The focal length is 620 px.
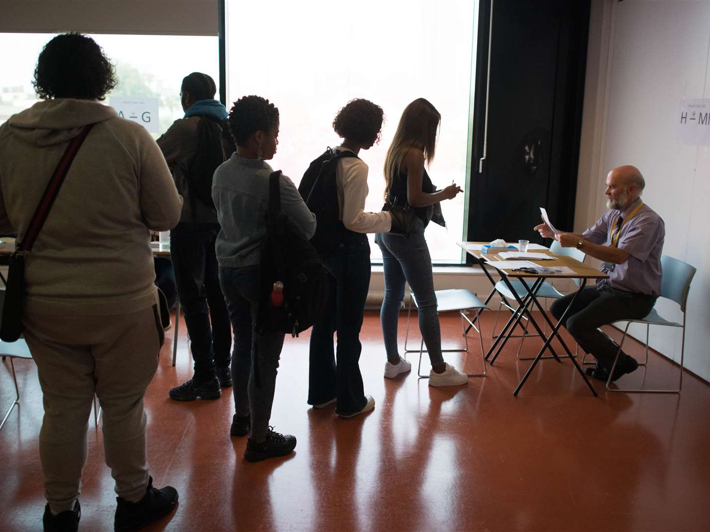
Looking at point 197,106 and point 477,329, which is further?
point 477,329

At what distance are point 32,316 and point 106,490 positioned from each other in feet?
3.01

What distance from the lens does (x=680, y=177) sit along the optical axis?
3936 mm

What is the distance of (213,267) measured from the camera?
316 cm

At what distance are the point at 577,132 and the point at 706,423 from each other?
2.68 metres

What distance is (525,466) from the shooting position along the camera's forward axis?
8.64ft

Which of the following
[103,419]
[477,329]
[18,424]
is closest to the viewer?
[103,419]

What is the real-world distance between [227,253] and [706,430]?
248 cm

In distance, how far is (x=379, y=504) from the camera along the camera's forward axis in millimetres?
2318

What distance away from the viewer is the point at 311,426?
294cm

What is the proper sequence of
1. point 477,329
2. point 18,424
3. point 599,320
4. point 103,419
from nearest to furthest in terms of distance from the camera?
point 103,419, point 18,424, point 599,320, point 477,329

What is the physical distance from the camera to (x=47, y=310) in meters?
1.75

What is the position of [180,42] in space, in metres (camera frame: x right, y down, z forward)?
(-1.37, -1.76, 4.86)

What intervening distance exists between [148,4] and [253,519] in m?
3.93

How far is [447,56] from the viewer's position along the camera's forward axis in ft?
16.5

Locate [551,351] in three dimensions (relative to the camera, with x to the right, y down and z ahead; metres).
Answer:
(1.09, 0.47, 3.45)

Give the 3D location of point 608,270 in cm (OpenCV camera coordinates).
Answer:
(146, 3, 360)

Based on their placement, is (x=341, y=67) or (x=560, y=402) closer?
(x=560, y=402)

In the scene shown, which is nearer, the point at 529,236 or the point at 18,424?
the point at 18,424

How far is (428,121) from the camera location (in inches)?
119

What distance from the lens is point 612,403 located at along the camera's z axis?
336cm

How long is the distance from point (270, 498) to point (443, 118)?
3675 mm

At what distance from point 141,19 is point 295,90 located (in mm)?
1249
